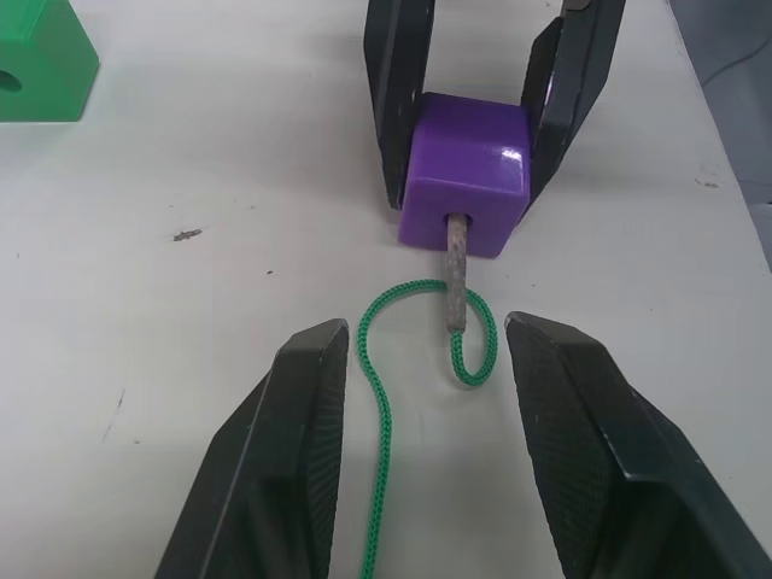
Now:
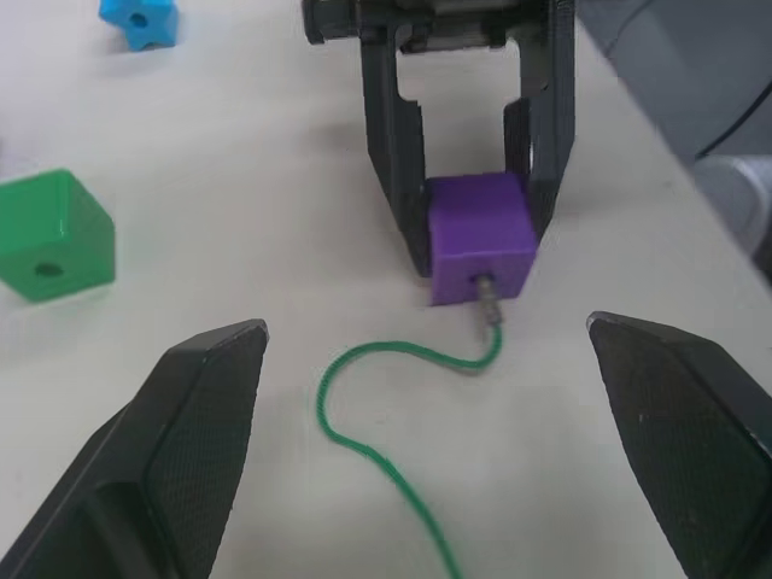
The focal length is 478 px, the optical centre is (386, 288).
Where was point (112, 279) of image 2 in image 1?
[79, 116]
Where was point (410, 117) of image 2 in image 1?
[420, 5]
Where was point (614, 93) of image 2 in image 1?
[672, 77]
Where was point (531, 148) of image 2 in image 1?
[551, 78]
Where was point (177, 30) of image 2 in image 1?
out of view
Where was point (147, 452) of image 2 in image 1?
on the gripper
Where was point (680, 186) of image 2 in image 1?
[712, 189]
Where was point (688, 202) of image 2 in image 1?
[714, 207]
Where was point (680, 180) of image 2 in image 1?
[714, 183]
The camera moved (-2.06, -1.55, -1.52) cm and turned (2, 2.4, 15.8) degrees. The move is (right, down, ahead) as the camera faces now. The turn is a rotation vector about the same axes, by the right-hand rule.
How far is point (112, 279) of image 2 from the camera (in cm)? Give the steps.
Match in image 1: (79, 116)
Lens distortion: small
With the camera's turn undone = (79, 116) rotated by (-2, -2.4, -15.8) degrees = (19, 224)
Parallax in x = 19 - 112 = -93 px
Pixels from centre = 19 - 386 = -367 px
Depth = (focal length · move right - pixels from centre · move ahead) / parallax = (478 · (-2.06) - (-367) · (-1.52)) / (-93) = (-984.68 - 557.84) / (-93) = -1542.52 / (-93) = 16.6 cm
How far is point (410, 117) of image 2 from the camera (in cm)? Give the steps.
Match in image 1: (420, 5)
Lens distortion: small
With the camera's turn undone = (420, 5) rotated by (-2, -2.4, -15.8) degrees = (325, 31)
Parallax in y = 31 - 117 = -86 px
Pixels from centre = 31 - 288 = -257 px
Depth = (focal length · move down - pixels from centre · move ahead) / parallax = (478 · (-1.55) - (-257) · (-1.52)) / (-86) = (-740.9 - 390.64) / (-86) = -1131.54 / (-86) = 13.2 cm
